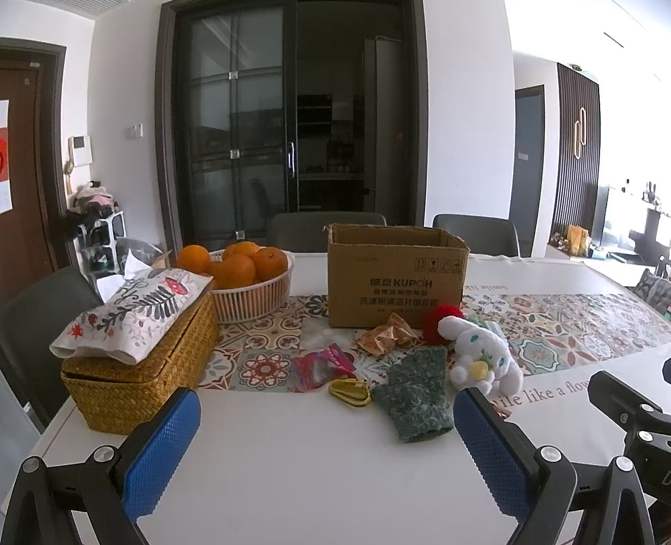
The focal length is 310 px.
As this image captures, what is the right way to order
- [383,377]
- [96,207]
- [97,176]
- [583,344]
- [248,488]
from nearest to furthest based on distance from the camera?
[248,488] < [383,377] < [583,344] < [96,207] < [97,176]

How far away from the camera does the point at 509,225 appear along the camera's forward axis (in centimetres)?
104.1

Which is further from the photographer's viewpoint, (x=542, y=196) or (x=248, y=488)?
(x=542, y=196)

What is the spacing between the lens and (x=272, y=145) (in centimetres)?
166.1

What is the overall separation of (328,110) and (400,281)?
161.4 cm

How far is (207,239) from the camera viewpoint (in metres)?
1.848

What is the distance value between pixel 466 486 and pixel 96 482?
0.324 m

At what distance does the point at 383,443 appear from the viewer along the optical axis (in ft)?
0.996

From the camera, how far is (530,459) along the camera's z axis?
0.058 meters

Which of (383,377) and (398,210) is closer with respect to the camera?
(383,377)

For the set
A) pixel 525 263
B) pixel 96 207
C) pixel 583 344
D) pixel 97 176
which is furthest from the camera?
pixel 97 176

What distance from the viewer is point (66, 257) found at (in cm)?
136.7

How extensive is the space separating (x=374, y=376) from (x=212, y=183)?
169.4 centimetres

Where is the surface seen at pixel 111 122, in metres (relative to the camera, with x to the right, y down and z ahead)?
(-1.405, -1.010, 1.407)

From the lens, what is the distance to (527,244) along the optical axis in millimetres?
3024

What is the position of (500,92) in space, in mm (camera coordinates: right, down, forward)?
(1009, -1132, 1449)

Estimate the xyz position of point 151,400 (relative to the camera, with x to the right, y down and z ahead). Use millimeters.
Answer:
(-197, 132, 264)

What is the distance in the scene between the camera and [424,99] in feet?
4.884

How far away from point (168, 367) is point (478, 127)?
189.1cm

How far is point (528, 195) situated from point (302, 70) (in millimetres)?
2746

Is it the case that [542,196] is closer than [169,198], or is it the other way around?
[169,198]

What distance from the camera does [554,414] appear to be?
0.313 metres

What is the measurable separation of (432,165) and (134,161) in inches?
70.40
